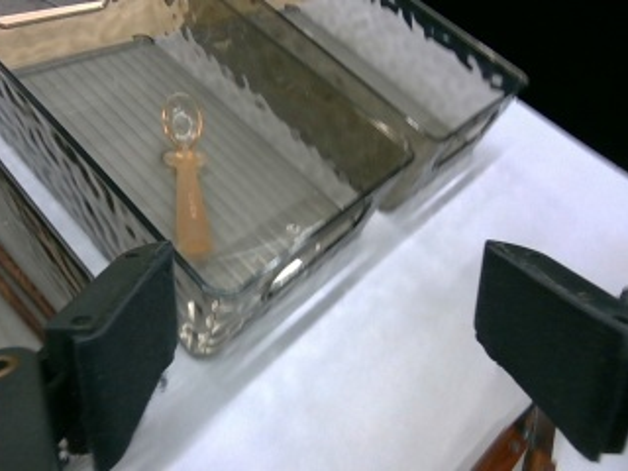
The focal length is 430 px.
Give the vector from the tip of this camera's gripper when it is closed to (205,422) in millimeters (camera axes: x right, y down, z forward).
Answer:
(-57, 84, 90)

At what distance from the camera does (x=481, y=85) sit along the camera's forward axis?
37.9cm

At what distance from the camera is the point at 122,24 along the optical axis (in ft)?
1.10

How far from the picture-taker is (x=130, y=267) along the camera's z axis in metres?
0.08

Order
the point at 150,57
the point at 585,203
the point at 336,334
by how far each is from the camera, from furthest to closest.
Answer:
the point at 585,203 → the point at 150,57 → the point at 336,334

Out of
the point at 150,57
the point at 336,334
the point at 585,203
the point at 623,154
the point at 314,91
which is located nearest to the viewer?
the point at 336,334

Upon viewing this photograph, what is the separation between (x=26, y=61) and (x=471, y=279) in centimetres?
36.2

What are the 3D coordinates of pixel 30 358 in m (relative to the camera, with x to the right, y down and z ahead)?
(-0.042, 0.018, 0.060)

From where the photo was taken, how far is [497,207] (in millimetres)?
372

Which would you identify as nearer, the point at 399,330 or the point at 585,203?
the point at 399,330

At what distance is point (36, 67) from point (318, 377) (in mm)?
296

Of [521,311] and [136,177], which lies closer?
[521,311]

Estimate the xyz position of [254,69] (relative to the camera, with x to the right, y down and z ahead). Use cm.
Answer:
(-4.3, -11.9, 30.3)

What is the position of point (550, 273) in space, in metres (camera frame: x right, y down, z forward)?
(0.045, 0.007, 0.082)

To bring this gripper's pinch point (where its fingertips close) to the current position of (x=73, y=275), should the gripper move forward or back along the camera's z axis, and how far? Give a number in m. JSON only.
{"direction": "forward", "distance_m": 0.046}

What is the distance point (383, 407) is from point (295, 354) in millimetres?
57

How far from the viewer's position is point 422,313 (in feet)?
0.93

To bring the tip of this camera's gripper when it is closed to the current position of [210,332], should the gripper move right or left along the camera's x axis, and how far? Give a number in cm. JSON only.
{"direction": "left", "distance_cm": 5.1}

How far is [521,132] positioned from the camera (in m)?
0.46

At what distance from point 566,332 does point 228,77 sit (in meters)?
0.31

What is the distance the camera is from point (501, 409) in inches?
10.20

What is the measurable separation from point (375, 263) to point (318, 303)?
0.06 meters

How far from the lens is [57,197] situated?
0.780 ft

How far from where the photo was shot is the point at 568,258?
36.1cm

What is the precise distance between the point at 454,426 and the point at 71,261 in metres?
0.21

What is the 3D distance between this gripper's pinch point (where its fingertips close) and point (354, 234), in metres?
0.17

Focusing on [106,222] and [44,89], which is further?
[44,89]
